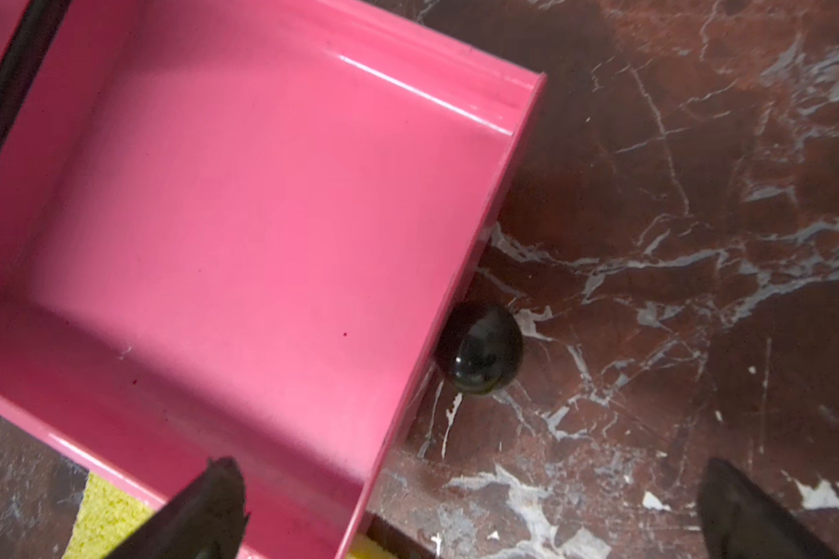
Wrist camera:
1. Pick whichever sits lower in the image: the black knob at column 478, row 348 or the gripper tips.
The gripper tips
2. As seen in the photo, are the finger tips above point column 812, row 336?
Nope
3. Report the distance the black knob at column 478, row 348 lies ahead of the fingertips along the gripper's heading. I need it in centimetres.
5.4 centimetres
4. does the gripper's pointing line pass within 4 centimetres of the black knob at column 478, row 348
Yep
